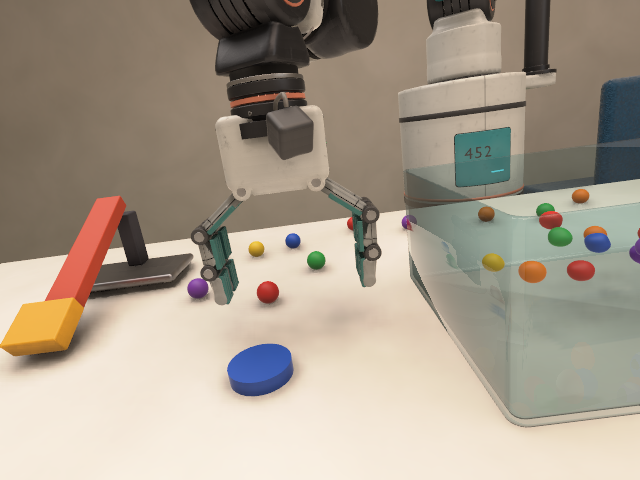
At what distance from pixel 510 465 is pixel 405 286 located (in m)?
0.238

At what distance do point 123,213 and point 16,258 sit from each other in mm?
2099

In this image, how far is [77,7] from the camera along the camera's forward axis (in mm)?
1759

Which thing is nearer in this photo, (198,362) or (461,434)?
(461,434)

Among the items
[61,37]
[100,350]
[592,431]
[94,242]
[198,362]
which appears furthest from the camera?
[61,37]

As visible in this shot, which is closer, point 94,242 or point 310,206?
point 94,242

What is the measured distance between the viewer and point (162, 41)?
1808mm

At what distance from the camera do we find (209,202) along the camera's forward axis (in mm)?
2035

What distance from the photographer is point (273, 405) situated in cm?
26.7

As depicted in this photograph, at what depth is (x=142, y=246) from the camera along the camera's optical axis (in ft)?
1.912

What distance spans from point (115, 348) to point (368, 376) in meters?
0.261

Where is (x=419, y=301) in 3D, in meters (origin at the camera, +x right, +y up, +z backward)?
(0.104, -0.064, -0.388)

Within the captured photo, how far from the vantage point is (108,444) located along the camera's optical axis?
0.825ft

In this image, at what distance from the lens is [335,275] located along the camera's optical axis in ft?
1.594

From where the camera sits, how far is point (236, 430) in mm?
249

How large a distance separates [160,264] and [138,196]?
165.3 centimetres

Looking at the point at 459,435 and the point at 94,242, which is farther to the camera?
the point at 94,242

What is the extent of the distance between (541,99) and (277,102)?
212.7 cm

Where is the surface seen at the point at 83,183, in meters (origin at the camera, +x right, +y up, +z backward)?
(-1.267, 0.303, -1.991)

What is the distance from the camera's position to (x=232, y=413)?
0.265m

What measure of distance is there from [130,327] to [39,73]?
2056mm

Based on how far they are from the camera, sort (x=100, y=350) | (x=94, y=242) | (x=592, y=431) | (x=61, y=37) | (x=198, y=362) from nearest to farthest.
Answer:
(x=592, y=431) → (x=198, y=362) → (x=100, y=350) → (x=94, y=242) → (x=61, y=37)

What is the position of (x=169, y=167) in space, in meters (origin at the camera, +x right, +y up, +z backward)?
(-0.801, 0.386, -1.978)
